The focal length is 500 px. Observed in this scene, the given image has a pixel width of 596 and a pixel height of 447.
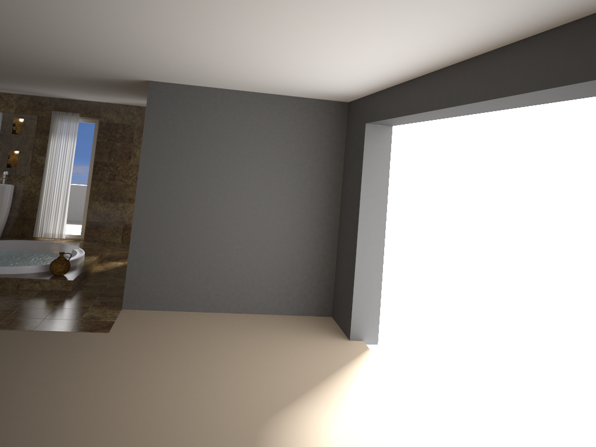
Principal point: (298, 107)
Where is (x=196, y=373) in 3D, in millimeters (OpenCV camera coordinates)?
(-809, 2116, 4009)

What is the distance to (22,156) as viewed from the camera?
29.2 ft

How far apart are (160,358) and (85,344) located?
0.73m

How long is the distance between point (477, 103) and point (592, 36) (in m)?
1.00

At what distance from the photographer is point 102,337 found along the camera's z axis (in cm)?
458

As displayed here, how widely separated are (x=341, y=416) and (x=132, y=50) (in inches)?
123

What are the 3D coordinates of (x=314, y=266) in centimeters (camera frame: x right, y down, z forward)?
(19, 184, 581)

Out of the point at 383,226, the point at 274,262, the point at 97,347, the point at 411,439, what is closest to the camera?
the point at 411,439

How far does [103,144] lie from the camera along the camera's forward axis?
9.15 metres

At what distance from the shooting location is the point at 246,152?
5791 mm

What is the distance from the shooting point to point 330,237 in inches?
231

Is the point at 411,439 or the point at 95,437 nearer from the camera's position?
the point at 95,437

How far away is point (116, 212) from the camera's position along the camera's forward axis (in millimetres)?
9088

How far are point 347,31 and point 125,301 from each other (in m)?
4.18

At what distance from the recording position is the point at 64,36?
12.1 ft

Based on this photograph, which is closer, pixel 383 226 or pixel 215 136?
pixel 383 226

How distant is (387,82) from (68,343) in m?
3.60

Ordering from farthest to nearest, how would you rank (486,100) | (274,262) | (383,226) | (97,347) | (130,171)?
(130,171)
(274,262)
(383,226)
(97,347)
(486,100)

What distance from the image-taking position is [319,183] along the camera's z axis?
19.4ft

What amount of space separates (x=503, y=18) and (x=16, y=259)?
6.99 m

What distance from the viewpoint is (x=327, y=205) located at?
19.4 feet

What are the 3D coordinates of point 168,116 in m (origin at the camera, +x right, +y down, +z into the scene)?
(-1.46, 0.09, 5.67)

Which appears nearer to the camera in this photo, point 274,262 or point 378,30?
point 378,30
